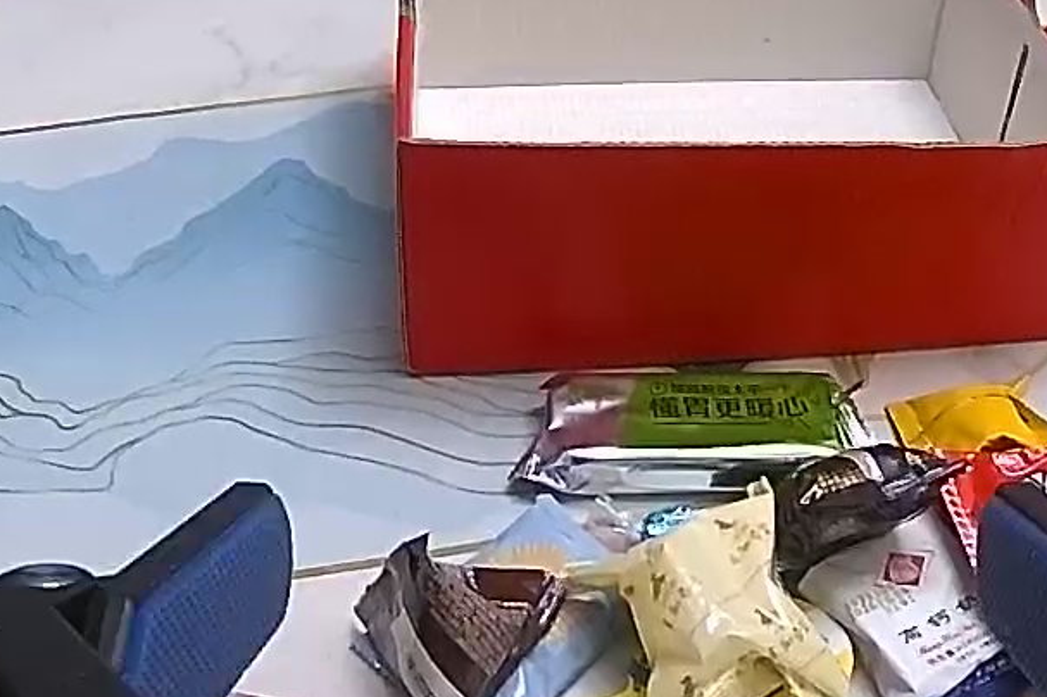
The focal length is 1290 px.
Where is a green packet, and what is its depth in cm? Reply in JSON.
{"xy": [673, 433], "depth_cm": 43.8}
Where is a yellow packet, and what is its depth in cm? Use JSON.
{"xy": [961, 418], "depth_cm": 45.0}
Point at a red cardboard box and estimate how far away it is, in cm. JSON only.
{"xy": [904, 185], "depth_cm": 44.6}
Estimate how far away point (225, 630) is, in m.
0.12
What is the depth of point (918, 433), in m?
0.46
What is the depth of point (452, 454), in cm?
44.7
